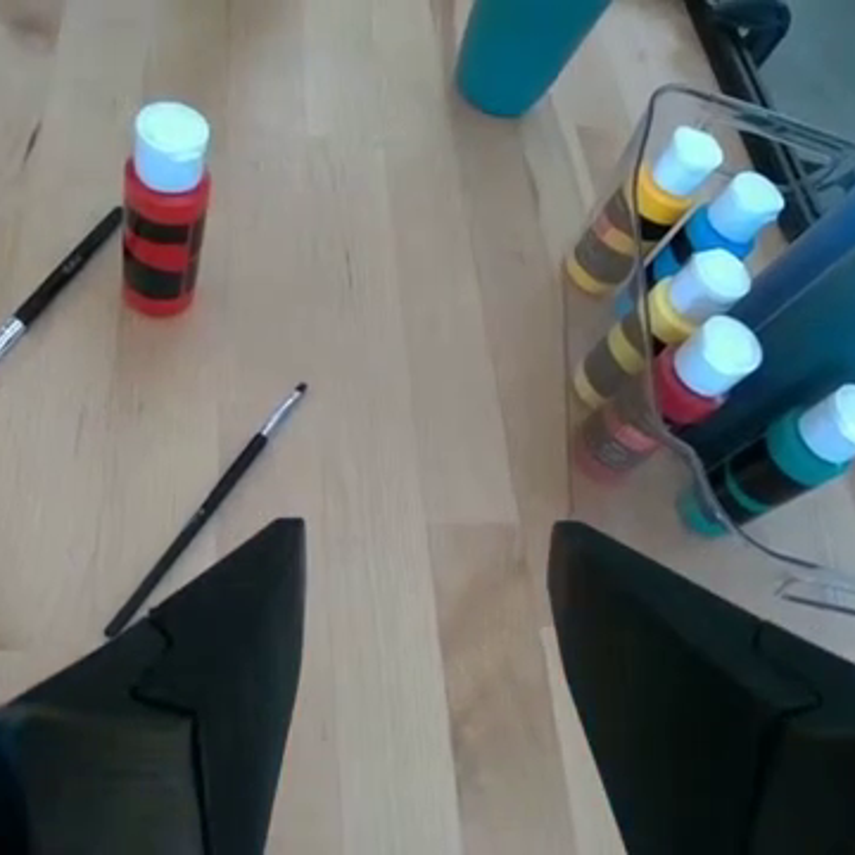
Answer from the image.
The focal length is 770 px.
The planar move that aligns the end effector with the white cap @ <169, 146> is 8.3 cm to the left and 5.1 cm up.
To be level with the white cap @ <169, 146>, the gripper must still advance 20.4 cm.
